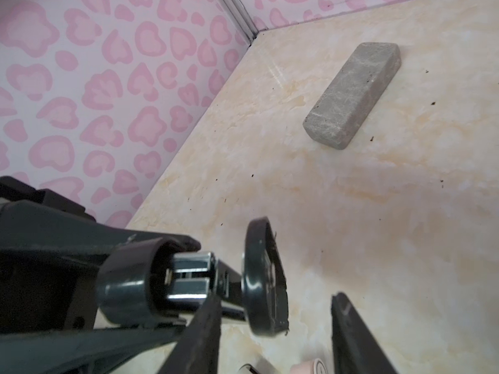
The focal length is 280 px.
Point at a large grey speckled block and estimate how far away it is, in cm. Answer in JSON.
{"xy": [334, 120], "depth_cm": 36.8}
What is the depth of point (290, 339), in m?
0.282
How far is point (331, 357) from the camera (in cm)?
25.5
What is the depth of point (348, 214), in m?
0.322
